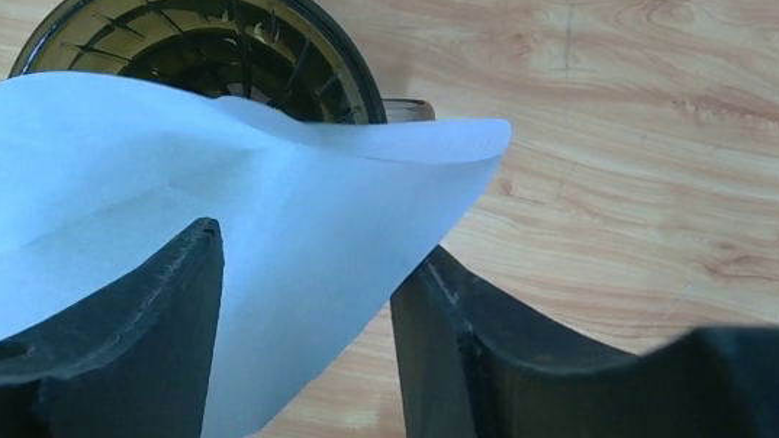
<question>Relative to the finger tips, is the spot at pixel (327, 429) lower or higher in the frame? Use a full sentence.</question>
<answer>In the frame, the spot at pixel (327, 429) appears lower than the finger tips.</answer>
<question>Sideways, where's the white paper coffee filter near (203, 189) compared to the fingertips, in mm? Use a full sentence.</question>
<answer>Centering the tool tip on the white paper coffee filter near (203, 189) calls for a sideways translation of 18mm left.</answer>
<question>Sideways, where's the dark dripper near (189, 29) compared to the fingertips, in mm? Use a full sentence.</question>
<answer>Centering the tool tip on the dark dripper near (189, 29) calls for a sideways translation of 27mm left.</answer>
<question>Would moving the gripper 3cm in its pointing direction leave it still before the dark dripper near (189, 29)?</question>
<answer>Yes</answer>
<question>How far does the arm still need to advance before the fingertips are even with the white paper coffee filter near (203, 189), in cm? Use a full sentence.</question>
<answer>Moving straight along its axis, the tool tip reaches the level of the white paper coffee filter near (203, 189) after 0.6cm.</answer>
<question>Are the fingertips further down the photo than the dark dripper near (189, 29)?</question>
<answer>Yes.</answer>
